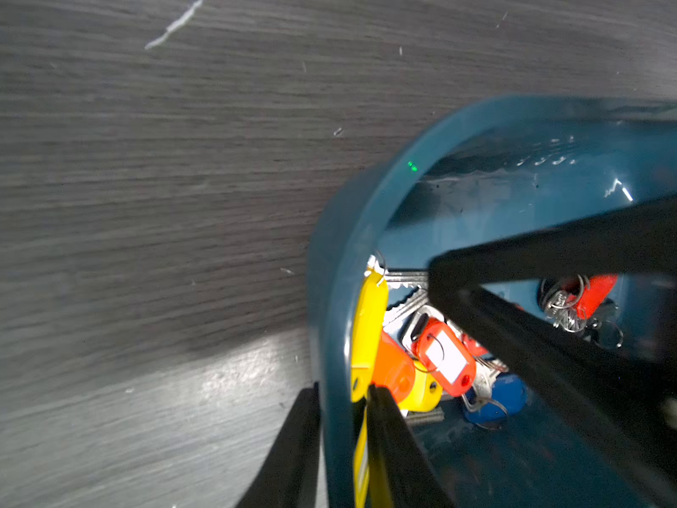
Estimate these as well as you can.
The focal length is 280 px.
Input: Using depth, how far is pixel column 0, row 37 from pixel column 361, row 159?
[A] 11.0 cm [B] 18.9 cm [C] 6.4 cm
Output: A
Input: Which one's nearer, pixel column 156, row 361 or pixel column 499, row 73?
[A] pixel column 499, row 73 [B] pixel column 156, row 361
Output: B
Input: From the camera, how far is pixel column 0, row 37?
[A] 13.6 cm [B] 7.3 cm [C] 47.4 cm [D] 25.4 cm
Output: B
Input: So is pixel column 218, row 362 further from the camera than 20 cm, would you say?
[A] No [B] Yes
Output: A
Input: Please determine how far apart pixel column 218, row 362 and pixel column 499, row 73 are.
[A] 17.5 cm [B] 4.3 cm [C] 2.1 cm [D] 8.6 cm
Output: A
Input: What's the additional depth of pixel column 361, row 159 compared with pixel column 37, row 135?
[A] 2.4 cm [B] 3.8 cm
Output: B
